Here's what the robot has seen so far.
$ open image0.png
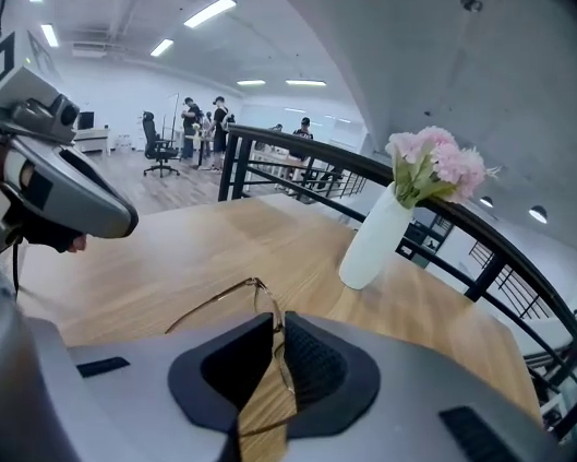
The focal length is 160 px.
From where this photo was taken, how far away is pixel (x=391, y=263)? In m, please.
0.44
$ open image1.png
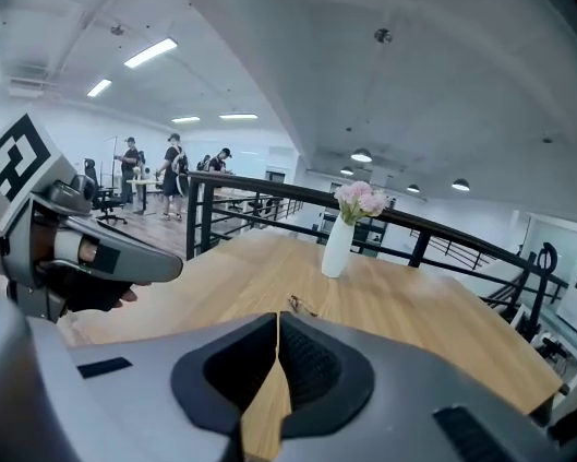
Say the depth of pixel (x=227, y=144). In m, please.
5.01
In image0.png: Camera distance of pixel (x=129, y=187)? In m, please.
1.79
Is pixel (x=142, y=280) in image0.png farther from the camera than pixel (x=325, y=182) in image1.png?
No.
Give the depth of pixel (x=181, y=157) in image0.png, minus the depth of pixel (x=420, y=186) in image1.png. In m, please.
-1.87
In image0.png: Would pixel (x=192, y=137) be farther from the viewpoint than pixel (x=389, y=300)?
Yes.
